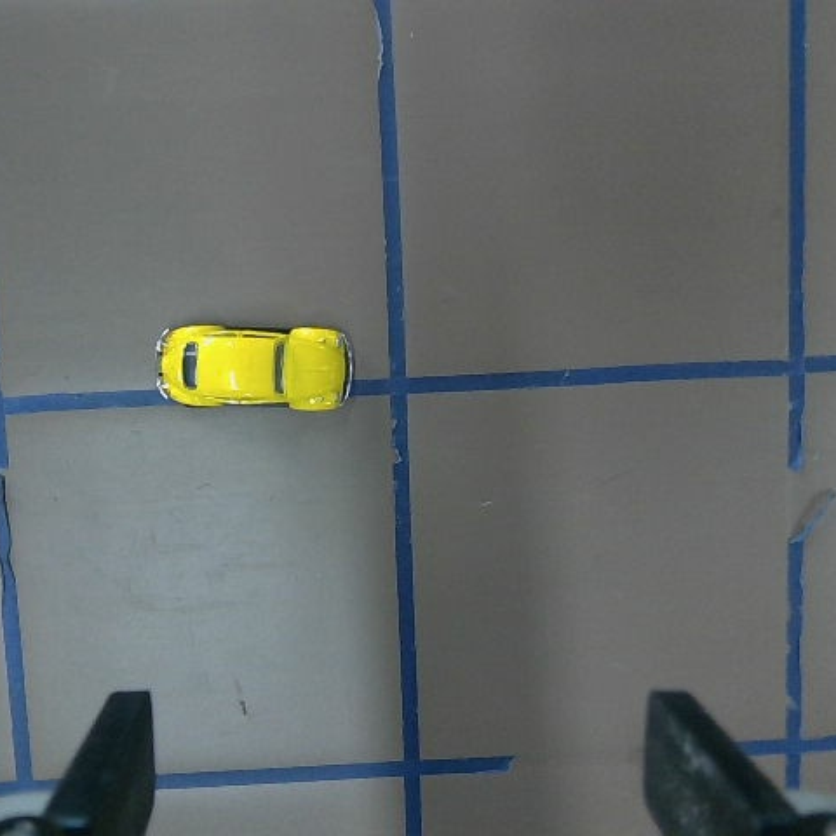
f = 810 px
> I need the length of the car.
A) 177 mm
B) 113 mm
B
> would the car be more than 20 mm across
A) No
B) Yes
B
